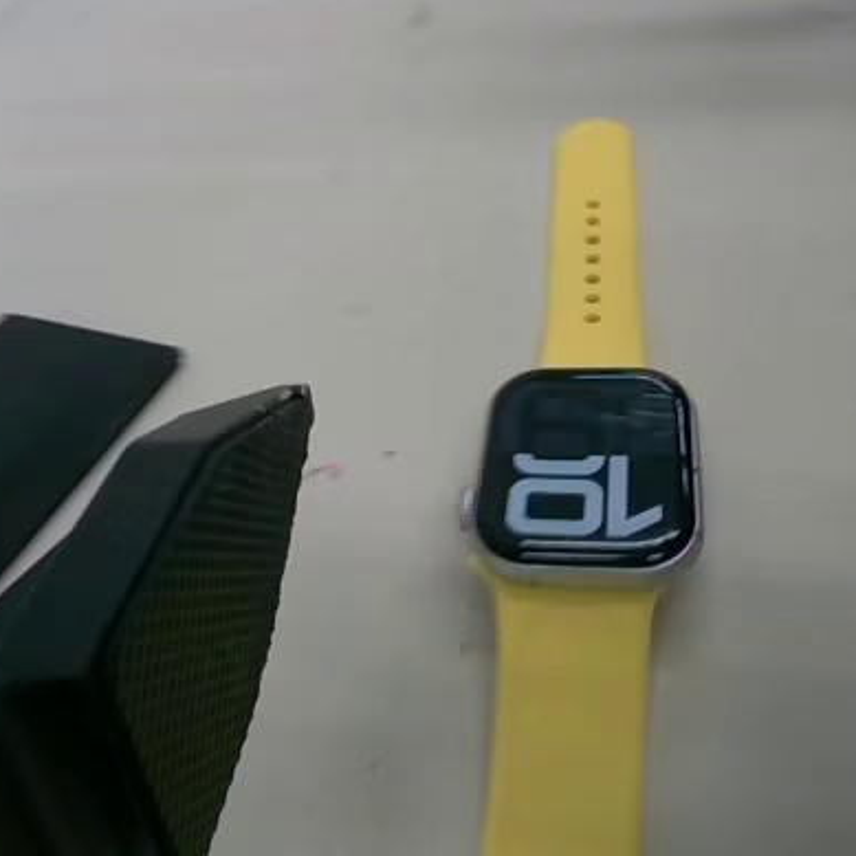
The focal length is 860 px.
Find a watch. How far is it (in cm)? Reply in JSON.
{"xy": [582, 516], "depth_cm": 12.9}
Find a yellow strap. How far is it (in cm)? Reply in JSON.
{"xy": [597, 306], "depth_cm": 18.6}
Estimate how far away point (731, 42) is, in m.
0.27
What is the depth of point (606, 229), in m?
0.21
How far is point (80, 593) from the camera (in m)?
0.06
